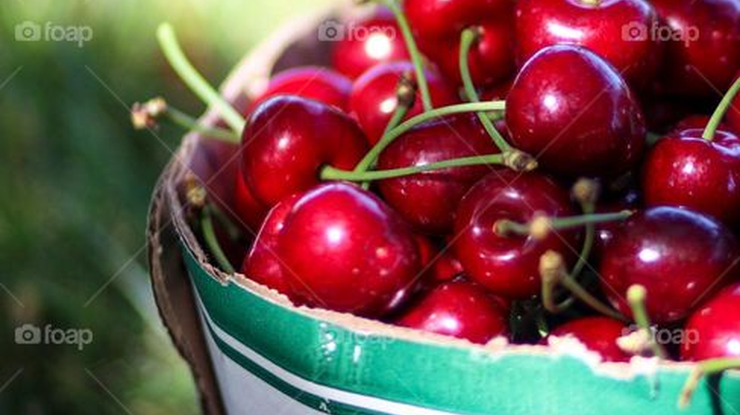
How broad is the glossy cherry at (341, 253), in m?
0.024 m
